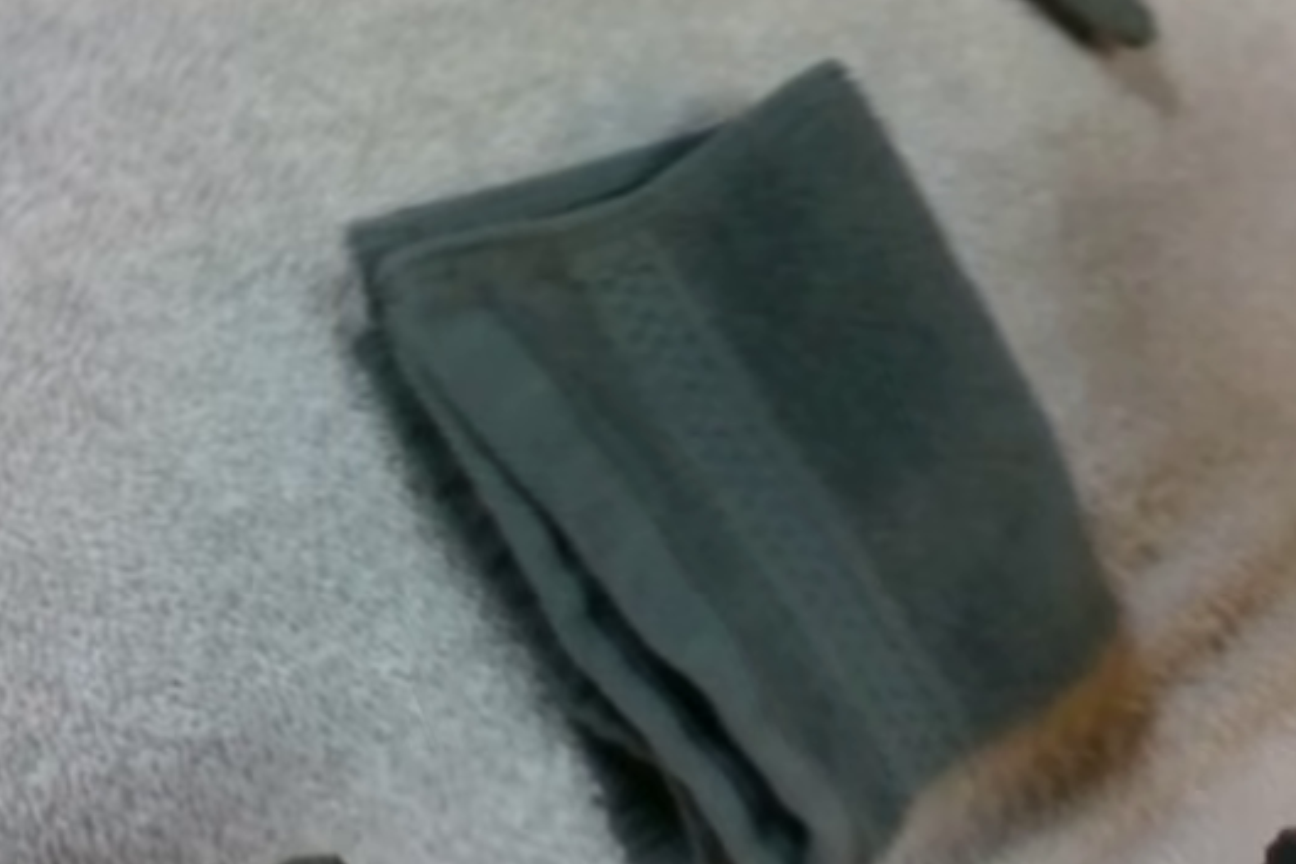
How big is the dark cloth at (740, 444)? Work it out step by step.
Actual size ≈ 15.3 cm
Endpoints: (600, 163), (915, 793)
Size in the image = √((915 - 600)² + (793 - 163)²) = 704 px
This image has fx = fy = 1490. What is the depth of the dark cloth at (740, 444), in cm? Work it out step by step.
Distance = focal length × actual size / size in the image = 1490 × 15.3 / 704 = 32.4 cm
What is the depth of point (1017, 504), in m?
0.35
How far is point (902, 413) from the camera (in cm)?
33.7
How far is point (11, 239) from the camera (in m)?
0.26
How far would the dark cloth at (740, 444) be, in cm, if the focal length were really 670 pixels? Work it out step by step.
Distance = focal length × actual size / size in the image = 670 × 15.3 / 704 = 14.6 cm
